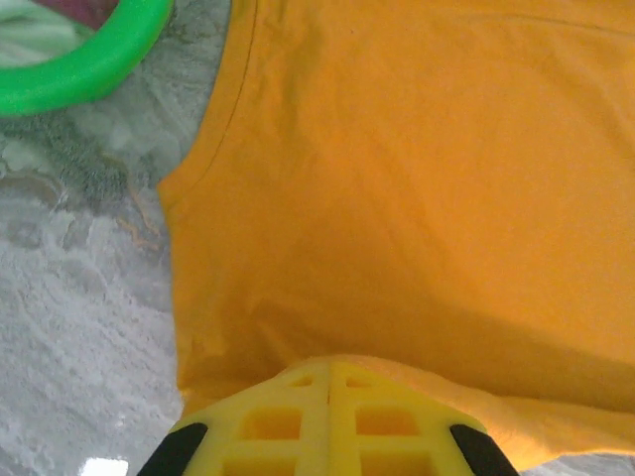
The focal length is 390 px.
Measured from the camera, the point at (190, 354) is 9.2 inches away.
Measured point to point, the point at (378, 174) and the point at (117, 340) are 7.7 inches apart.
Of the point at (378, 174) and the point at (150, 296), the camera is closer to the point at (150, 296).
